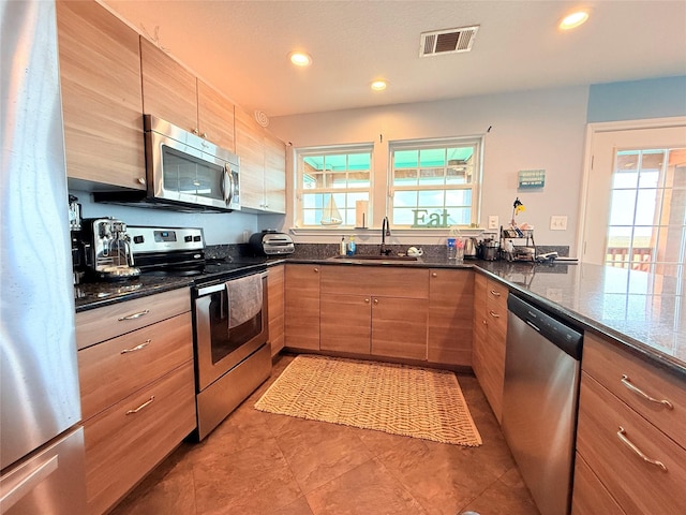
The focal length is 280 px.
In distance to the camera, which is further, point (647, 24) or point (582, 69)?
point (582, 69)

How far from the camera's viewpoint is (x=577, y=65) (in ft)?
6.85

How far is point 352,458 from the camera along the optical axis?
140 cm

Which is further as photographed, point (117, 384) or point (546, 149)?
point (546, 149)

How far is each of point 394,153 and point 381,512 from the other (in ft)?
9.10

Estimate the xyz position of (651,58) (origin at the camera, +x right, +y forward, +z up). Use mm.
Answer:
(2183, 1979, 1408)

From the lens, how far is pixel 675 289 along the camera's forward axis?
1.18m

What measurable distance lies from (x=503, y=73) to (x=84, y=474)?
3.17 m

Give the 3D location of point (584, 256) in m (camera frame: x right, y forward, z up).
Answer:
(2.16, 2.49, 0.00)

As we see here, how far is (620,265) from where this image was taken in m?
2.45

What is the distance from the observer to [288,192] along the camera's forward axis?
306 centimetres

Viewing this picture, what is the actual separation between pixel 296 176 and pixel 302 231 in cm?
62

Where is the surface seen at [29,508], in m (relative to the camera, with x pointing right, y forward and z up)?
(-0.70, 0.63, -0.56)

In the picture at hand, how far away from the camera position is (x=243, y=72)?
217 centimetres

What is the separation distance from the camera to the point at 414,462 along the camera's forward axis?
137 cm

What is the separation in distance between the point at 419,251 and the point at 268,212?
1.63 m

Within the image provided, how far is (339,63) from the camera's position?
206 centimetres

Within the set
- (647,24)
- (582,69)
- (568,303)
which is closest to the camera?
(568,303)

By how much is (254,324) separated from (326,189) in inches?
67.6

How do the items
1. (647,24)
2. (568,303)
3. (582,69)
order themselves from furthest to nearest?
(582,69) → (647,24) → (568,303)

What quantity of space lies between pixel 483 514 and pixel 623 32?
274cm

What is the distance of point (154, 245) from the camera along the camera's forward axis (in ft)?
5.98
